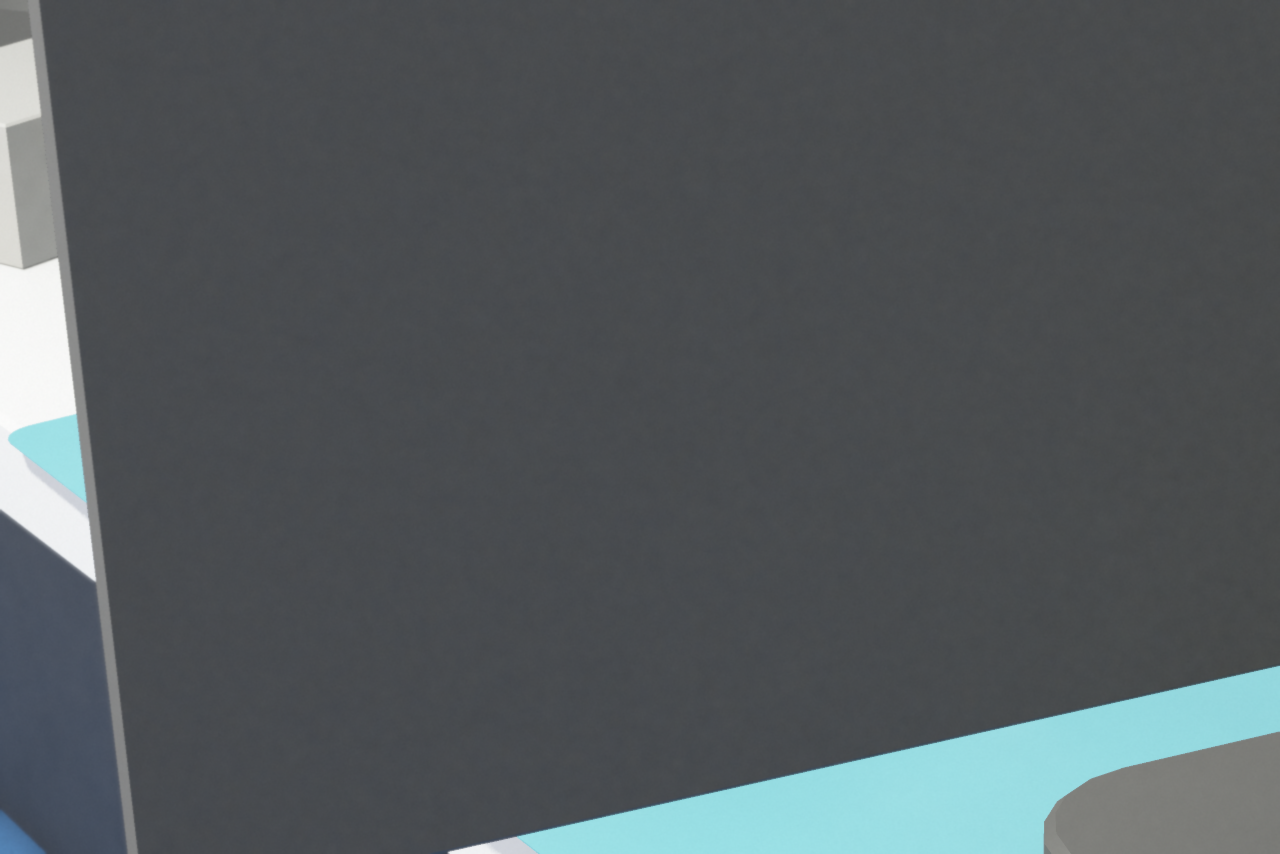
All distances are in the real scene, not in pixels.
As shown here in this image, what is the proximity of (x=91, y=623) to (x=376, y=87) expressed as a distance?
63.86 inches

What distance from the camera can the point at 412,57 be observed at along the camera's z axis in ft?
1.214

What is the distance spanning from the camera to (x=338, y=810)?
1.314ft

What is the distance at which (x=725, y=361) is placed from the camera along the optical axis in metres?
0.399

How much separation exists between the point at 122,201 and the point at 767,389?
90mm

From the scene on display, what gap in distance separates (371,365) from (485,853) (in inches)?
9.38

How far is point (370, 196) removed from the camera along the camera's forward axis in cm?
37.4

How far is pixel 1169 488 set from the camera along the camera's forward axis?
43.2 centimetres

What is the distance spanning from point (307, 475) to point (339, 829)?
50 mm

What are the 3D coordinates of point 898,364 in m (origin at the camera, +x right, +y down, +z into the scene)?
(0.034, -0.008, 0.409)

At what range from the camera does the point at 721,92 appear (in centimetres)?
38.6

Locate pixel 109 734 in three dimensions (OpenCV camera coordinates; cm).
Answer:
(-34.1, 19.8, 197.3)

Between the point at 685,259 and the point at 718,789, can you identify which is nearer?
the point at 685,259

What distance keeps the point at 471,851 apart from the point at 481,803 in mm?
202

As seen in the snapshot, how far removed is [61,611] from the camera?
1.993 metres

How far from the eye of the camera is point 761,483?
0.408 meters

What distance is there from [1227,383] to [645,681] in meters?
0.093

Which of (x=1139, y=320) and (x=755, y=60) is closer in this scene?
(x=755, y=60)

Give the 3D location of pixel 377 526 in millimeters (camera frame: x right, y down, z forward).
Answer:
(-33, 13, 389)

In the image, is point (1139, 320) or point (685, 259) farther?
point (1139, 320)

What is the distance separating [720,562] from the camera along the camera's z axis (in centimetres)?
40.9
